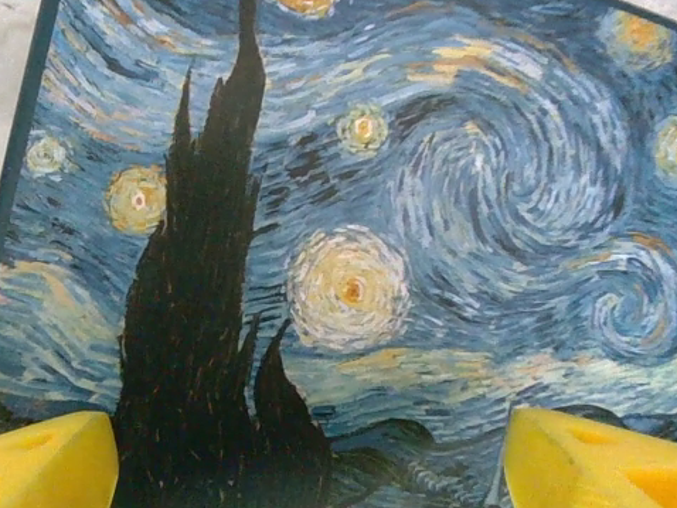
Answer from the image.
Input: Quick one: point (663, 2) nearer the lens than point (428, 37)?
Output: no
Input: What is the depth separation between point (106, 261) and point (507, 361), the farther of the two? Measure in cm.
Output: Around 2.3 cm deeper.
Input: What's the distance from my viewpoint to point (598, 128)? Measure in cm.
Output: 11.2 cm, roughly.
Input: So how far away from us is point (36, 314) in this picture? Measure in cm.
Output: 8.7 cm or so.
